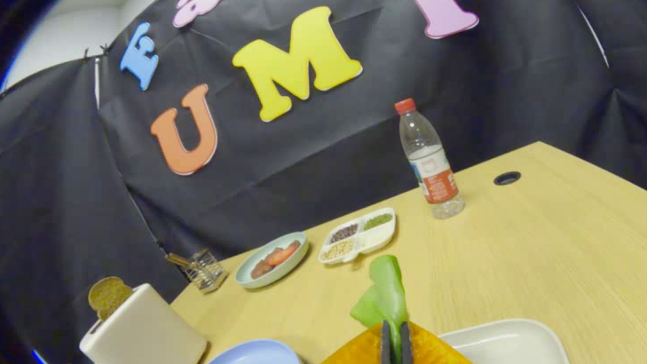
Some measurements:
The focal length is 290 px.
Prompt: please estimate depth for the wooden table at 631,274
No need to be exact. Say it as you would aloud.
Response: thirteen centimetres

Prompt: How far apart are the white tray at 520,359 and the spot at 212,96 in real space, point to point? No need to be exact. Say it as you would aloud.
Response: one hundred eight centimetres

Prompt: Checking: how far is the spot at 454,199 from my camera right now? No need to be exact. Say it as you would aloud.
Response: forty-four centimetres

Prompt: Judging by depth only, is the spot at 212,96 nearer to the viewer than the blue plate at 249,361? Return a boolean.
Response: false

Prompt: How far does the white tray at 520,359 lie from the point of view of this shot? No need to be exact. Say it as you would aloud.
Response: fourteen centimetres

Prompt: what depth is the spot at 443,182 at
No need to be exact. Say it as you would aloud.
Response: forty-four centimetres

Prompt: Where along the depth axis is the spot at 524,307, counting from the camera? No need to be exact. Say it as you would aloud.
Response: twenty centimetres

